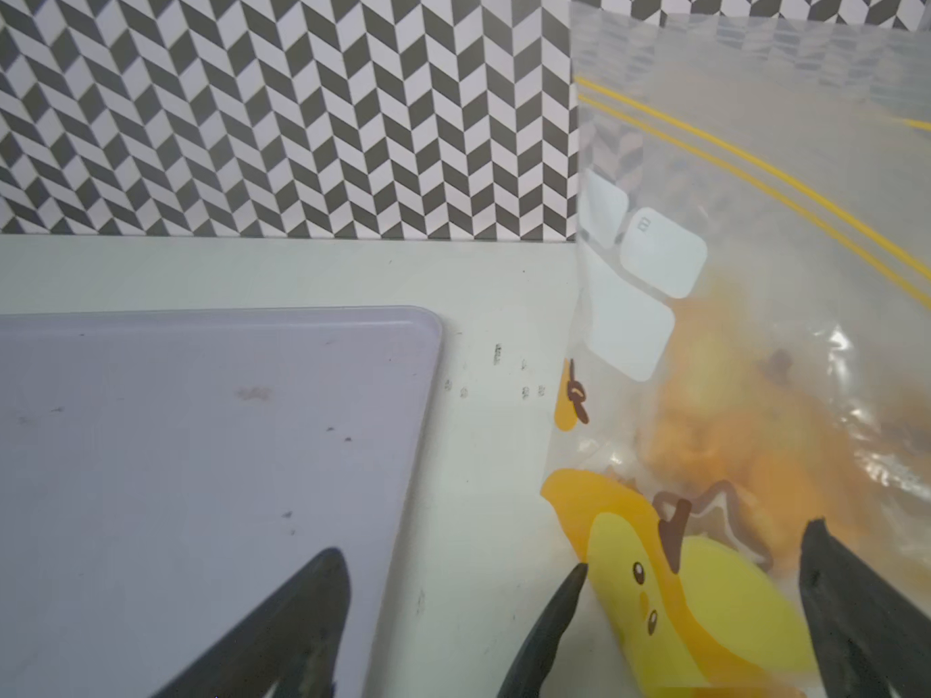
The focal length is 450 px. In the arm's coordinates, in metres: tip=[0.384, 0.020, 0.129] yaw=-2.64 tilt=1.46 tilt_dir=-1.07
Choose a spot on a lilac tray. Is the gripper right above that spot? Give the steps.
Lilac tray: pixel (75, 449)
Going straight down, the gripper lands: below the image
Gap right in the image ≈ -0.252 m
Gap up in the image ≈ 0.116 m
Image right, in the arm's axes = (cos(yaw), sin(yaw)) = (cos(-2.64), sin(-2.64)) = (-0.877, -0.481)
Image up, in the arm's axes = (-sin(yaw), cos(yaw)) = (0.481, -0.877)
Move = gap right × image right + gap up × image up = -0.252 × (-0.877, -0.481) + 0.116 × (0.481, -0.877) = (0.277, 0.019) m
Goal = tip + move = (0.384, 0.020) + (0.277, 0.019) = (0.661, 0.039) m
Distance to move = √(0.277² + 0.019²) = 0.278 m
Lined up (within 0.02 m)? 0.278 ≥ 0.02, so no
